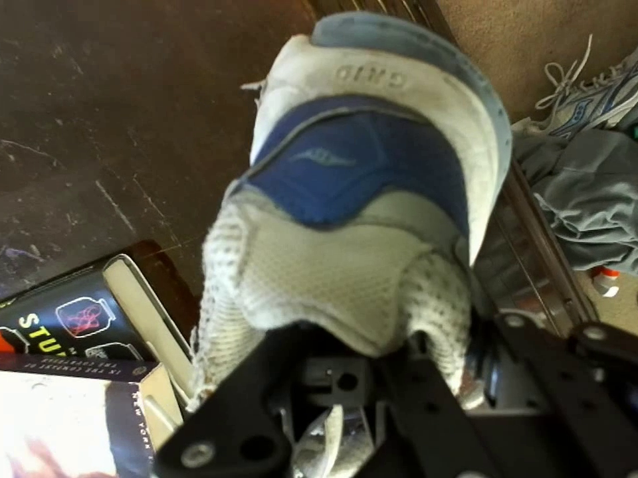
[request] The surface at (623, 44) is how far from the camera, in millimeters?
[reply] Depth: 797 mm.
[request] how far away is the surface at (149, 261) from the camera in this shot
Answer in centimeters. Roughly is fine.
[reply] 32 cm or so.
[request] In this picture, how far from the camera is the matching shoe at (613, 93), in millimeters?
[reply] 765 mm.
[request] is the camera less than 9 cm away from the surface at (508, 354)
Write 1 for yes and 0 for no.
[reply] 0
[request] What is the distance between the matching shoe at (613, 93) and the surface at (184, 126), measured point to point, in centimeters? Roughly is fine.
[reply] About 76 cm apart.
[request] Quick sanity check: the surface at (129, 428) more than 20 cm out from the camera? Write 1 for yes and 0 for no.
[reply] 1
